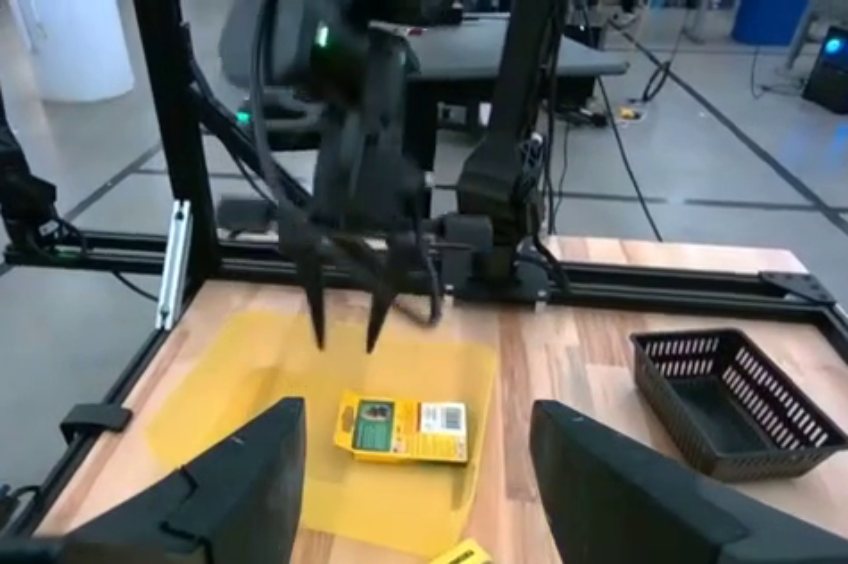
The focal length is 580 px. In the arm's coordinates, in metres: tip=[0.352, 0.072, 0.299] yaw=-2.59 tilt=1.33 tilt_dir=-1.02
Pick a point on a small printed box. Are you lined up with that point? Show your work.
Small printed box: pixel (393, 429)
Going straight down, the gripper lands: below the image
Offset right in the image: about 0.013 m
Offset up in the image: about 0.295 m
Image right, in the arm's axes = (cos(yaw), sin(yaw)) = (cos(-2.59), sin(-2.59)) = (-0.852, -0.524)
Image up, in the arm's axes = (-sin(yaw), cos(yaw)) = (0.524, -0.852)
Move = offset right * image right + offset up * image up = 0.013 * (-0.852, -0.524) + 0.295 * (0.524, -0.852) = (0.144, -0.258) m
Target = tip + move = (0.352, 0.072) + (0.144, -0.258) = (0.496, -0.186) m
Length of the move = sqrt(0.144^2 + (-0.258)^2) = 0.295 m
Lined up (within 0.02 m)? 0.295 >= 0.02, so no
